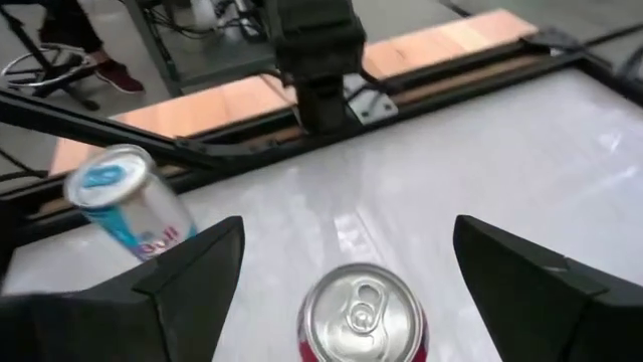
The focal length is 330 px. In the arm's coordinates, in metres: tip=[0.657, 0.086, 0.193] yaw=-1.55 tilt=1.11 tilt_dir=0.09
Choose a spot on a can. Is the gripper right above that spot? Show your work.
Can: pixel (363, 325)
Going straight down, the gripper lands at: (359, 308)
Error right in the picture ≈ 0.001 m
Error up in the picture ≈ -0.007 m
Picture right, in the arm's axes = (cos(yaw), sin(yaw)) = (cos(-1.55), sin(-1.55)) = (0.021, -1.000)
Picture up, in the arm's axes = (-sin(yaw), cos(yaw)) = (1.000, 0.021)
Move = error right · picture right + error up · picture up = 0.001 · (0.021, -1.000) + (-0.007) · (1.000, 0.021) = (-0.007, -0.001) m
Goal = tip + move = (0.657, 0.086) + (-0.007, -0.001) = (0.650, 0.085) m
Length of the move = √((-0.007)² + (-0.001)²) = 0.007 m
Lined up (within 0.02 m)? 0.007 < 0.02, so yes
